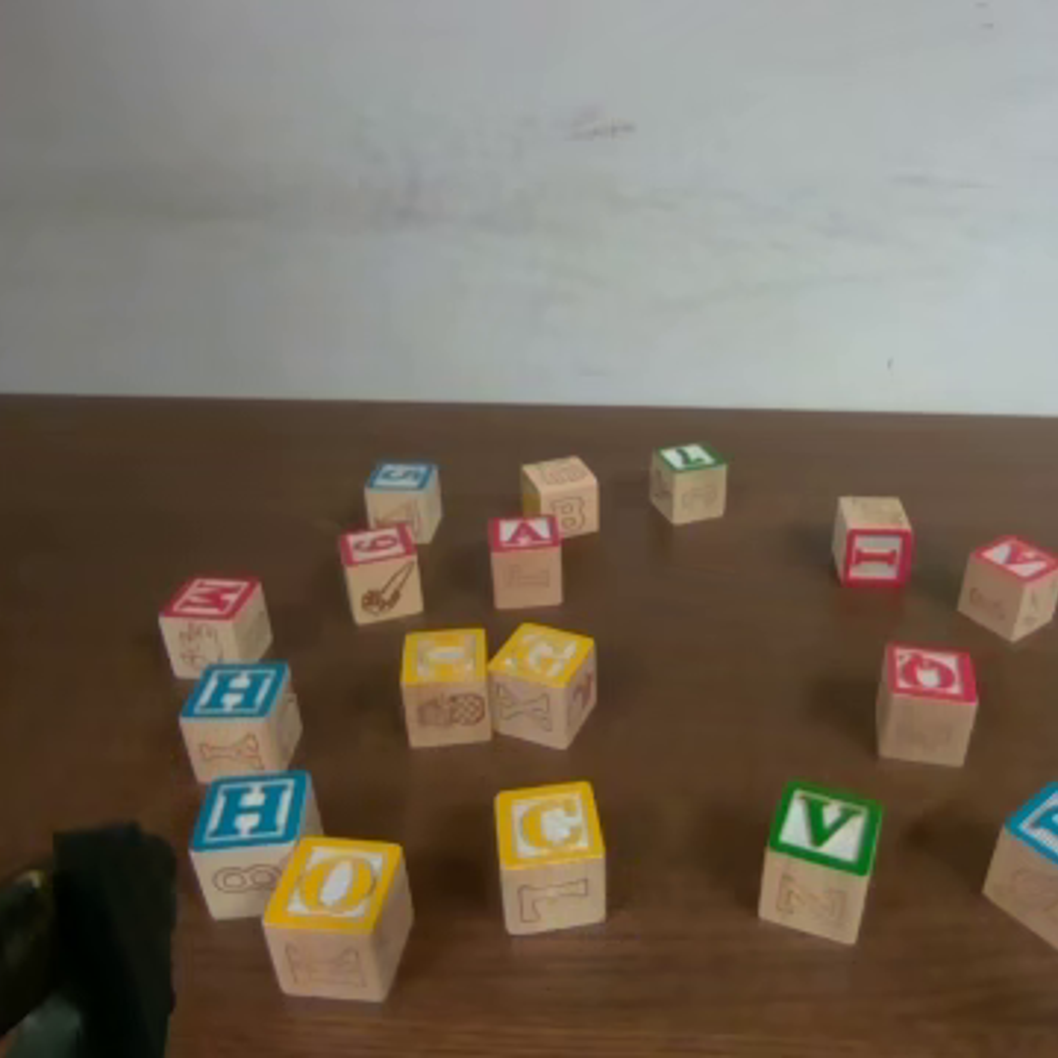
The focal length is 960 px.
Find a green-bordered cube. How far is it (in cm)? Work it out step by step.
Location: (827, 824)
Edge pixels: (803, 930), (835, 793)
Apparent size = sqrt((835 - 803)**2 + (930 - 793)**2) = 141 px
Real size ~ 4.1 cm
Distance = focal length * real size / apparent size = 960 * 4.1 / 141 = 27.9 cm
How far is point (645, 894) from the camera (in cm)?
29.7
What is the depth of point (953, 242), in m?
0.57
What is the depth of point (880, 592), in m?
0.45
